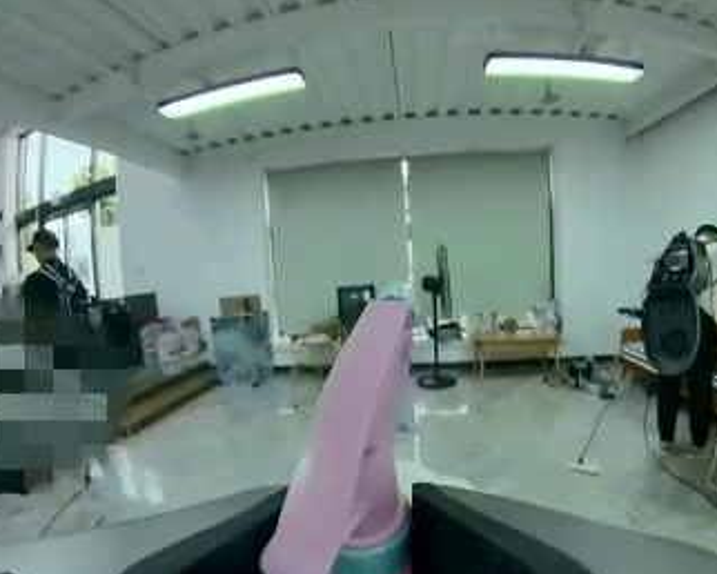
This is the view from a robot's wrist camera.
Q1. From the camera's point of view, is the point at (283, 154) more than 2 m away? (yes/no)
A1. Yes

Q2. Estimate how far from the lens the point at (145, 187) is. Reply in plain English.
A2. The point at (145, 187) sits 4.25 m from the camera.

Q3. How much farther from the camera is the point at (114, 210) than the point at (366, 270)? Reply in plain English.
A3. Behind the point at (366, 270), at a greater camera distance, sits the point at (114, 210), by 0.70 m.

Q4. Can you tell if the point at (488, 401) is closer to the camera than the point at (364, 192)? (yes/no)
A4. Yes

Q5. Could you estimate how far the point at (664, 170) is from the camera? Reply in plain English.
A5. In camera coordinates, the point at (664, 170) has a depth of 2.69 m.

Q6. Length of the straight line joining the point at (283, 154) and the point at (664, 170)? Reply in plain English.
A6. The distance from the point at (283, 154) to the point at (664, 170) is 4.29 m.

